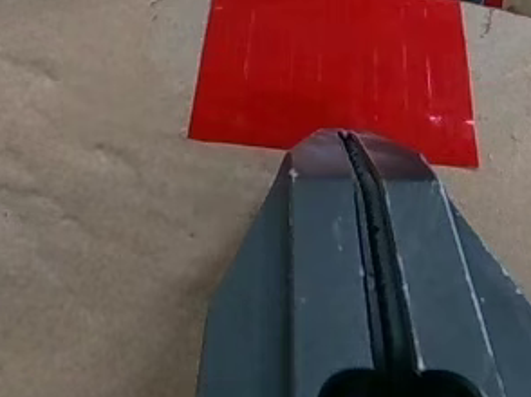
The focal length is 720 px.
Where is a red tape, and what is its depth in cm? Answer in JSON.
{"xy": [331, 56], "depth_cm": 12.5}
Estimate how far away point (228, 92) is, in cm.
11.8
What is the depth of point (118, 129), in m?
0.111
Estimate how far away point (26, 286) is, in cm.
9.3
